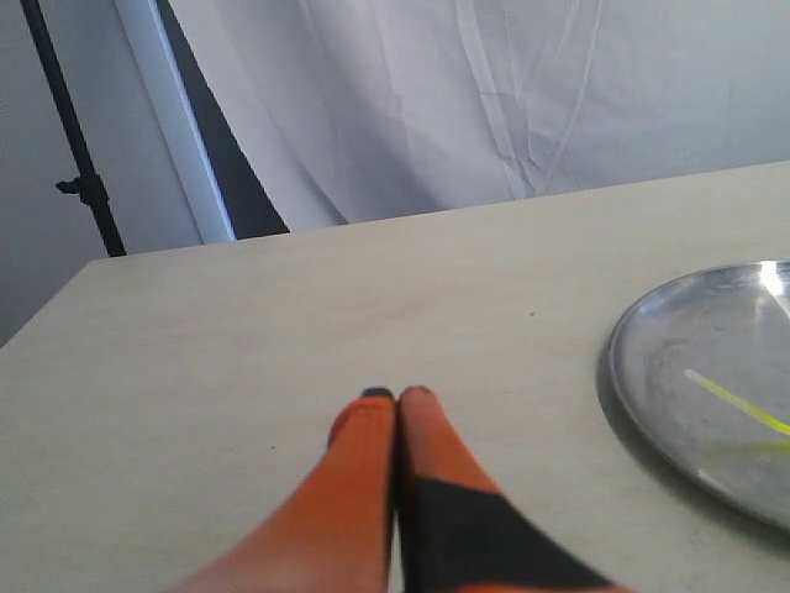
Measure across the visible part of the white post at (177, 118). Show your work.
Physical span ≈ 5.8 cm
Edges: (158, 125), (193, 113)
Span in pixels = √((193 − 158)² + (125 − 113)²) = 37 px
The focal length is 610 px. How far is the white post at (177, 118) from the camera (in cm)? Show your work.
Distance from the camera = focal length × physical span ÷ span in pixels = 610 × 5.8 ÷ 37 = 95.6 cm
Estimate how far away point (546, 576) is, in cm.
6.1
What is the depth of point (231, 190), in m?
0.961
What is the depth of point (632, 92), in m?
0.776
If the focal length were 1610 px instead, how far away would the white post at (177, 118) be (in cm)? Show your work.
Distance from the camera = focal length × physical span ÷ span in pixels = 1610 × 5.8 ÷ 37 = 252.4 cm
